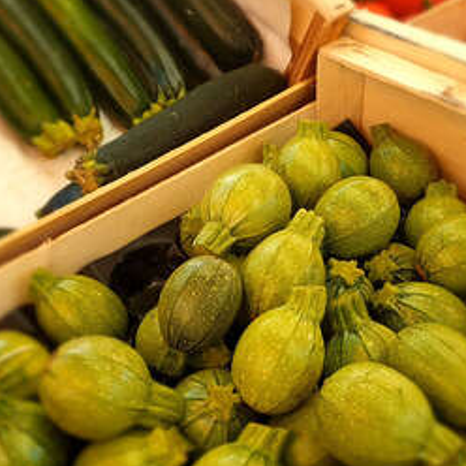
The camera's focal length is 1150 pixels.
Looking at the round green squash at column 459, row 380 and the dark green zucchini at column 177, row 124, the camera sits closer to the round green squash.
